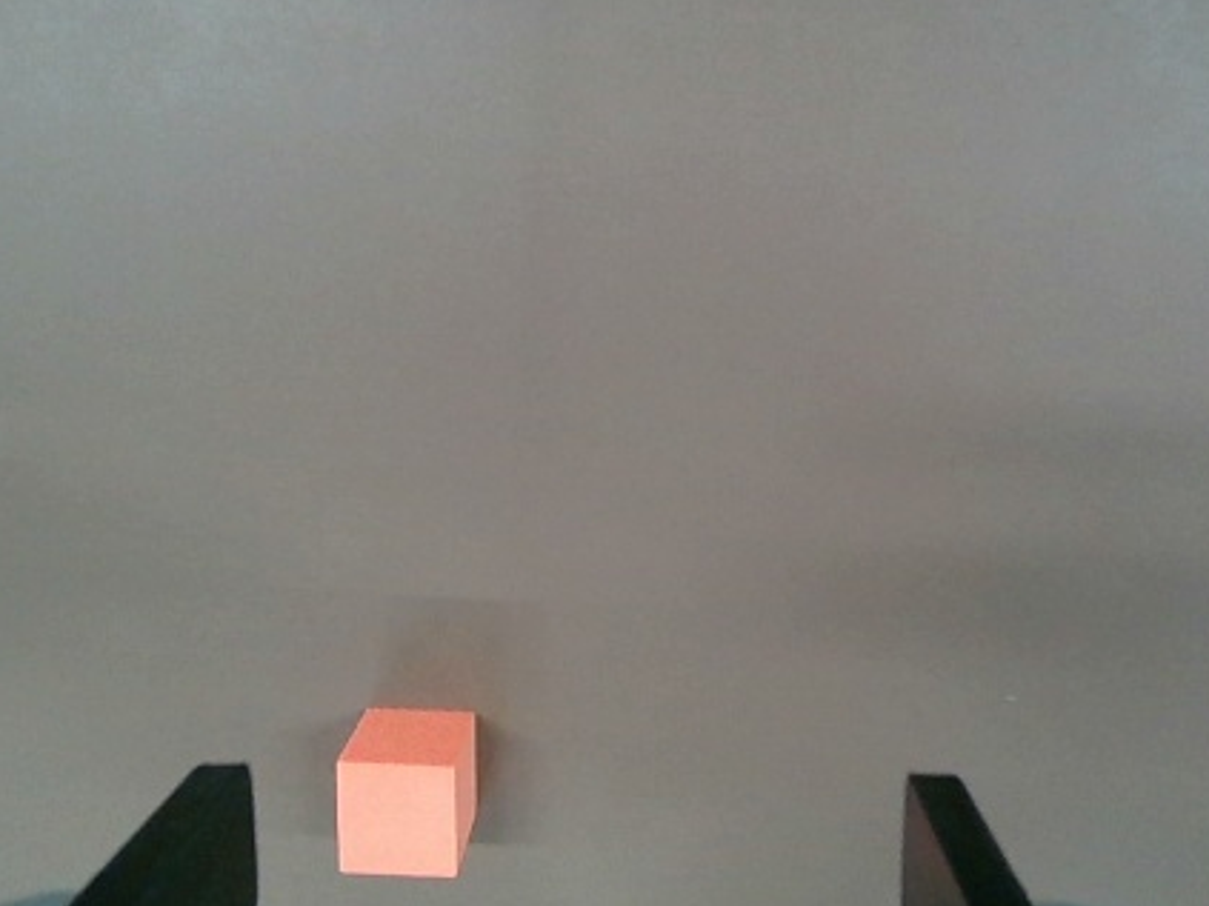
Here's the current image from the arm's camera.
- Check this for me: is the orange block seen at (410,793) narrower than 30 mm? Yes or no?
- no
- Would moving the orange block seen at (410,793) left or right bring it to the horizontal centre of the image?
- right
